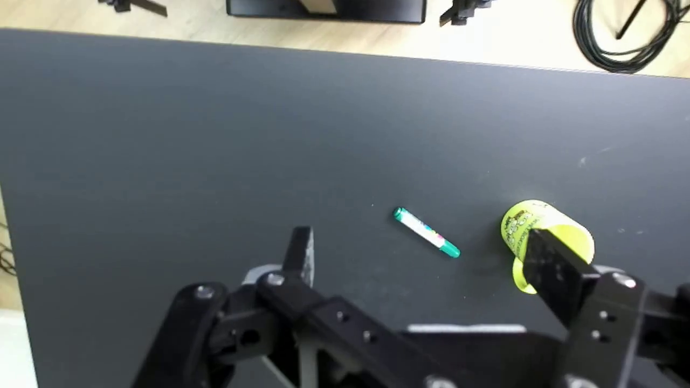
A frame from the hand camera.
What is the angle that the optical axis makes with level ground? About 73 degrees
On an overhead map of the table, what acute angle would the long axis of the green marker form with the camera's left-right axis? About 37 degrees
